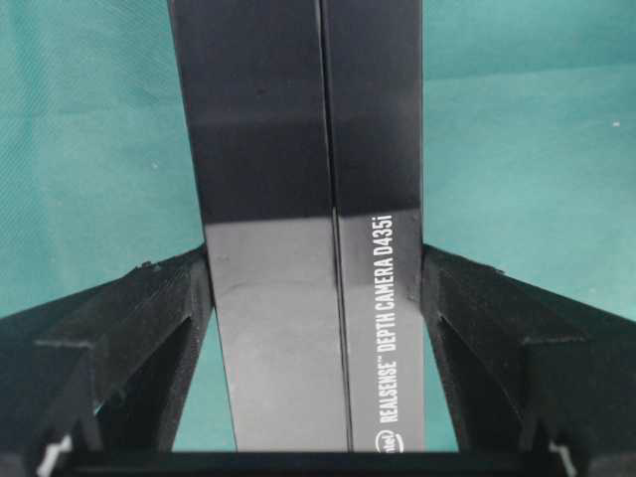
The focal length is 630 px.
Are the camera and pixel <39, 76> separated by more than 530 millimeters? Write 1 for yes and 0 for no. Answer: 0
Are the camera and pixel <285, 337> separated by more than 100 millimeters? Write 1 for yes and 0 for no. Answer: 1
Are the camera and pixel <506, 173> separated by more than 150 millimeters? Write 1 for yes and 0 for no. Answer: 1
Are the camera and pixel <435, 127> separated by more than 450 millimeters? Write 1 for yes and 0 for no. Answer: 0
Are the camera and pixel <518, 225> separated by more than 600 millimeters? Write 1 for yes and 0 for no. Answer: 0
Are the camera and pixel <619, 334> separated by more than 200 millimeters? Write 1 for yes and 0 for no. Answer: 0
